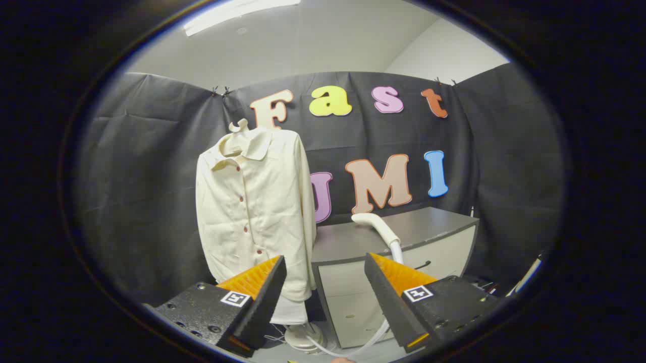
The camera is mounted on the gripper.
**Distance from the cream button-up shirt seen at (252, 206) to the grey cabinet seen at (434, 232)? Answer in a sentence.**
The segment joining the grey cabinet seen at (434, 232) and the cream button-up shirt seen at (252, 206) has a length of 20.9 inches.

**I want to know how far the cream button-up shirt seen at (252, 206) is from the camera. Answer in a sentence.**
The distance from the camera to the cream button-up shirt seen at (252, 206) is 16.5 inches.

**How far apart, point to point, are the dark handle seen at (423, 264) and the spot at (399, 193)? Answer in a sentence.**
Measured point to point, the dark handle seen at (423, 264) and the spot at (399, 193) are 19.6 inches apart.

